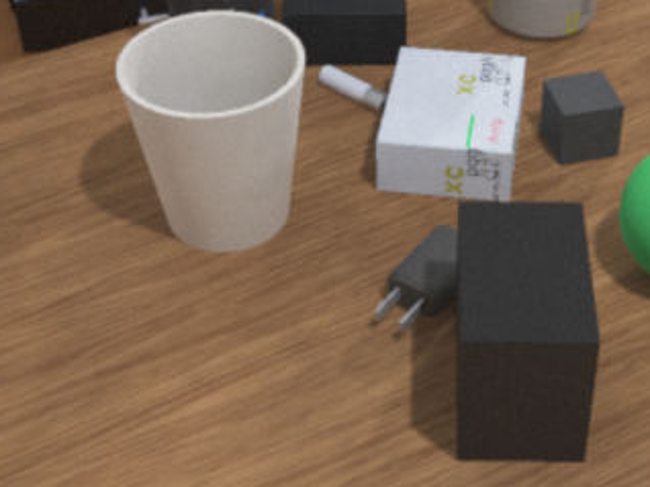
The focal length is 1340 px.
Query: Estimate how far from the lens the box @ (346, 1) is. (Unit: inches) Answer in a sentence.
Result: Along the camera's viewing axis, the box @ (346, 1) is 28.7 inches out.
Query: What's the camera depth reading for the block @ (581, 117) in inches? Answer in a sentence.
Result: From the look of it, the block @ (581, 117) is 25.7 inches from the camera.
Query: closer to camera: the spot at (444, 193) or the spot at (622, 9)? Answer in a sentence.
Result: In this photo, of the spot at (444, 193) and the spot at (622, 9), the one closer to the camera is the spot at (444, 193).
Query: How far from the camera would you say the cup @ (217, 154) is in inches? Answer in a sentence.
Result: The cup @ (217, 154) lies at roughly 23.0 inches from the camera.
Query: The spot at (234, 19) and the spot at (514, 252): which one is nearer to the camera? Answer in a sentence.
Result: Looking at the spot at (234, 19) and the spot at (514, 252), what sits nearer the lens is the spot at (514, 252).
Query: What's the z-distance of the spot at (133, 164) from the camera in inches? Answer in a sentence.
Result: The distance between the lens and the spot at (133, 164) is 27.0 inches.
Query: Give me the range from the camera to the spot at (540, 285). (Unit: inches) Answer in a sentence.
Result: Along the camera's viewing axis, the spot at (540, 285) is 20.1 inches out.
